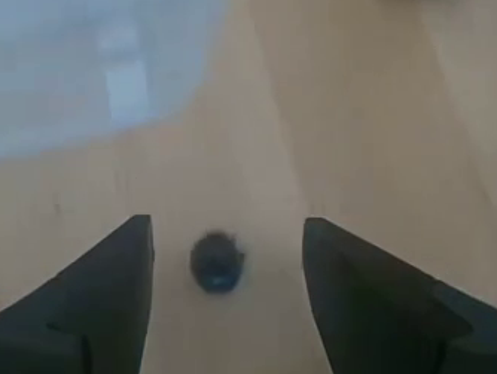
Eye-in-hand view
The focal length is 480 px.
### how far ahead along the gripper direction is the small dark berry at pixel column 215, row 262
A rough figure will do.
About 1 cm.

